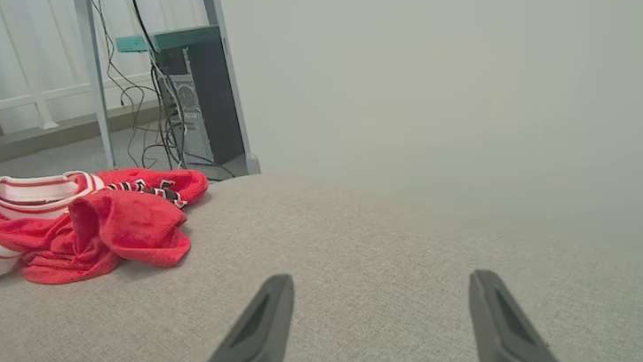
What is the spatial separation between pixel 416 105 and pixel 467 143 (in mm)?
111

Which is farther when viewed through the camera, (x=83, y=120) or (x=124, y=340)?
(x=83, y=120)

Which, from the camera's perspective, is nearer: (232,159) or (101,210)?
(101,210)

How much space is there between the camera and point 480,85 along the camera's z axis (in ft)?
2.19

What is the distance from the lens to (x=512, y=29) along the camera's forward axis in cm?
61.2

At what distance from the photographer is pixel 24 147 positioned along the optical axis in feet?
7.45

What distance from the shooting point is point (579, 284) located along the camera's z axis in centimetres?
27.9

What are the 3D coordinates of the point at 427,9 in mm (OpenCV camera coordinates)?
(163, -259, 696)

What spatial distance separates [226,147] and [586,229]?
5.273 feet

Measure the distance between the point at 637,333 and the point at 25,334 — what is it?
0.40 metres

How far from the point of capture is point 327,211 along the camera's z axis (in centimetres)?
45.1

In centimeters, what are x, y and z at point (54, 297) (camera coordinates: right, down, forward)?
(-20.9, 9.2, 35.8)

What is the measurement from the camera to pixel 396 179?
0.84m

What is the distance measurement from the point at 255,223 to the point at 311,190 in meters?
0.11

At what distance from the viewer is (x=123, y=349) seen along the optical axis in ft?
0.92

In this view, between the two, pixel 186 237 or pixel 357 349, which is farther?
pixel 186 237

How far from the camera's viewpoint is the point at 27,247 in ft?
1.28

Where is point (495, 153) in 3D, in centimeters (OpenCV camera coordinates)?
(27.4, -4.5, 68.2)

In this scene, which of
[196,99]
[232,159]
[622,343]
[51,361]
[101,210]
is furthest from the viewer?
[232,159]

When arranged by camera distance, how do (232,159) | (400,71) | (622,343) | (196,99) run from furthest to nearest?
(232,159)
(196,99)
(400,71)
(622,343)

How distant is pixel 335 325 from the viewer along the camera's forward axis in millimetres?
265

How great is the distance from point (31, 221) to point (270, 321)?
407mm

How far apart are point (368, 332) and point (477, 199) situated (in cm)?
53.4
